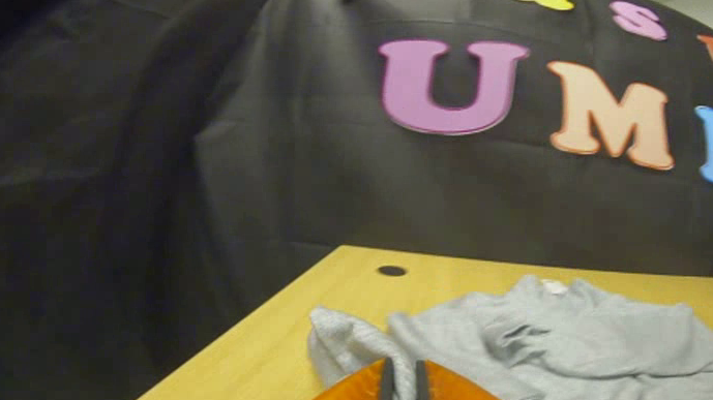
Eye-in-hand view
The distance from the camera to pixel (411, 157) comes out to seventy-six centimetres.
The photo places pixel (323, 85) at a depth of seventy-six centimetres.
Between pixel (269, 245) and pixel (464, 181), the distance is fifty centimetres.
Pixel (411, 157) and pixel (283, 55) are forty-four centimetres apart.
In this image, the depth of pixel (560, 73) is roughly sixty-three centimetres.
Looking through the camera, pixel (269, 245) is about seventy-nine centimetres away.
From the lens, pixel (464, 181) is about seventy-four centimetres away.
